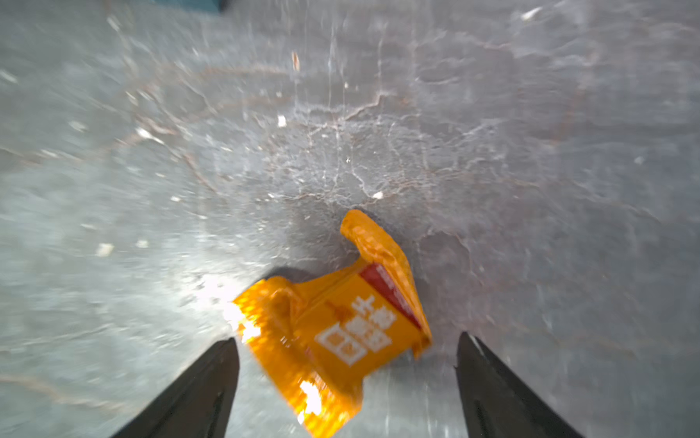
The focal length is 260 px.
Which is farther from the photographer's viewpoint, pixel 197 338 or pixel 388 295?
pixel 197 338

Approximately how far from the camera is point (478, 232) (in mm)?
117

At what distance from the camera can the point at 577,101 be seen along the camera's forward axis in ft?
0.370

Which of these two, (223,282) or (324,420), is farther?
(223,282)

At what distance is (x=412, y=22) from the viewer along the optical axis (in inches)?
4.43

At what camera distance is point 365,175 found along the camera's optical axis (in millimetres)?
117

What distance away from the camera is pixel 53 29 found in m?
0.116

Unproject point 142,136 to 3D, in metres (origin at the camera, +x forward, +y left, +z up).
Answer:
(0.118, 0.096, 0.036)

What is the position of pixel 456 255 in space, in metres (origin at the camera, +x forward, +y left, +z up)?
(0.118, -0.047, -0.015)

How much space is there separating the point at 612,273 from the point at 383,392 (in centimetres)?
11.0

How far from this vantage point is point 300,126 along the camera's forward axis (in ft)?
0.382

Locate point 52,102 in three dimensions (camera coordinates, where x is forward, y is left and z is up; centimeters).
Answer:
(11.8, 14.1, 5.1)

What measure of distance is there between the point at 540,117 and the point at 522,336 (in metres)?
0.089

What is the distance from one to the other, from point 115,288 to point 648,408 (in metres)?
0.246

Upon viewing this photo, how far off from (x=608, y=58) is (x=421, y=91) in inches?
3.09

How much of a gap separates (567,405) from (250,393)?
142 mm

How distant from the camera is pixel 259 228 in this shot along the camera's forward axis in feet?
0.391

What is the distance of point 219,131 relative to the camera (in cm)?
11.7

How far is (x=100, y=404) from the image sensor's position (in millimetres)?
127

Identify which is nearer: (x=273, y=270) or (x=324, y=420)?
(x=324, y=420)

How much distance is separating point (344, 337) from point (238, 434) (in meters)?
0.077
